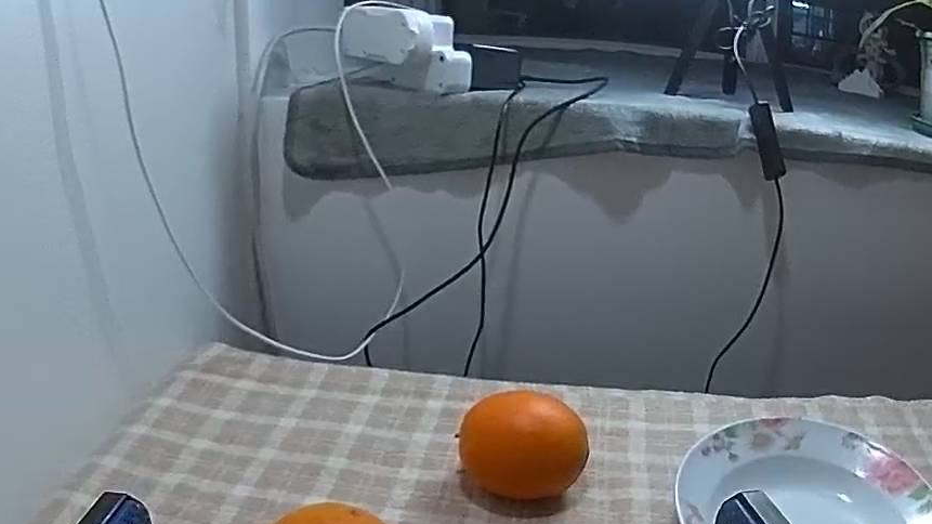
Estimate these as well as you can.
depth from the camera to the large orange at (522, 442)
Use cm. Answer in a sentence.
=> The large orange at (522, 442) lies at roughly 36.1 centimetres from the camera.
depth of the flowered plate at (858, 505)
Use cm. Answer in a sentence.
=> The flowered plate at (858, 505) lies at roughly 34.1 centimetres from the camera.
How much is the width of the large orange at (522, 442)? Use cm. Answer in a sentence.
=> Side to side, the width of the large orange at (522, 442) is about 7.4 centimetres.
